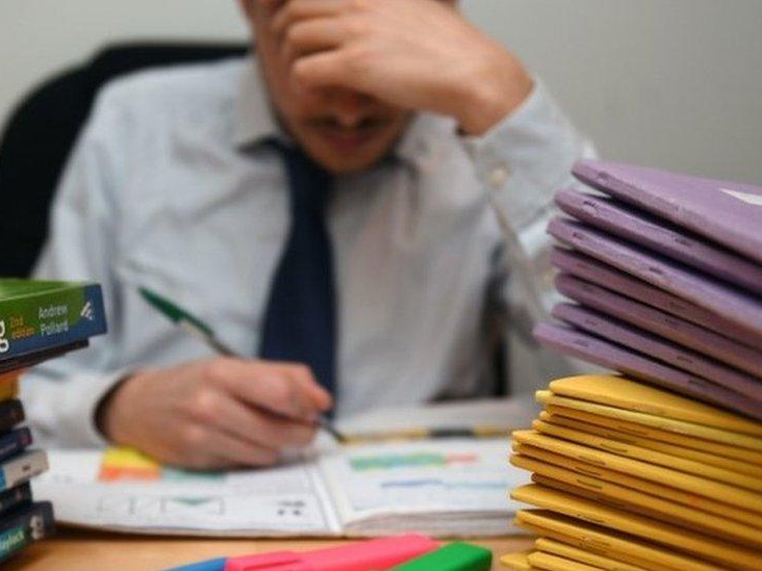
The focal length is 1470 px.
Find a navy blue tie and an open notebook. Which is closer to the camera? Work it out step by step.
Navy blue tie: pixel (304, 276), depth ≈ 140.4 cm
Open notebook: pixel (296, 492), depth ≈ 110.3 cm
Comparison: 110.3 < 140.4
Answer: open notebook
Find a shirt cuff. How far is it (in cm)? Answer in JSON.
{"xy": [526, 158], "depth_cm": 119.9}
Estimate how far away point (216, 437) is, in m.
1.16
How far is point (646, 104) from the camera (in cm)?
162.6
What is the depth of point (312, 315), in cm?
139.4
